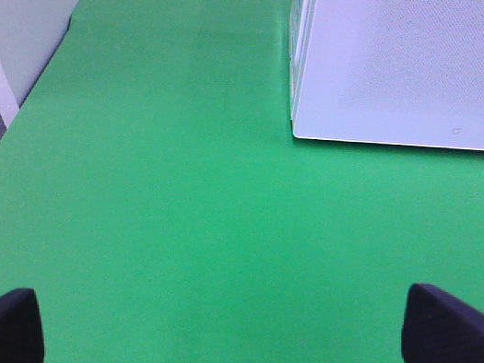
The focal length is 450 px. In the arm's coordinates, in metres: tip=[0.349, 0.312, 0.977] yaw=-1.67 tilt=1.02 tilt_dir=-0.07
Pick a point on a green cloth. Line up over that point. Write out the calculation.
Green cloth: at (221, 266)
Spot straight below the gripper: below the image
Gap right in the image ≈ -0.008 m
Gap up in the image ≈ 0.167 m
Image right, in the arm's axes = (cos(yaw), sin(yaw)) = (cos(-1.67), sin(-1.67)) = (-0.099, -0.995)
Image up, in the arm's axes = (-sin(yaw), cos(yaw)) = (0.995, -0.099)
Move = gap right × image right + gap up × image up = -0.008 × (-0.099, -0.995) + 0.167 × (0.995, -0.099) = (0.167, -0.009) m
New position = tip + move = (0.349, 0.312) + (0.167, -0.009) = (0.516, 0.303) m
Distance to move = √(0.167² + (-0.009)²) = 0.167 m
Lined up to begin with (within 0.02 m)? 0.167 ≥ 0.02, so no
